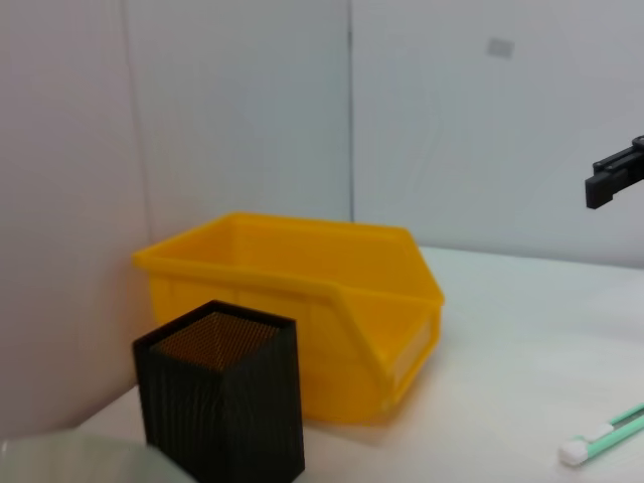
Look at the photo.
checking depth order, the spot at (336, 191) or the spot at (51, 176) nearer the camera? The spot at (51, 176).
Need depth of the spot at (36, 415) from the camera. 45.8 cm.
Compare the depth of the spot at (607, 278) and the spot at (639, 411); which is closer to the camera? The spot at (639, 411).
Give me the range from the camera to the spot at (441, 145). 81.9 cm.
Estimate depth: the spot at (93, 260). 48.9 cm.
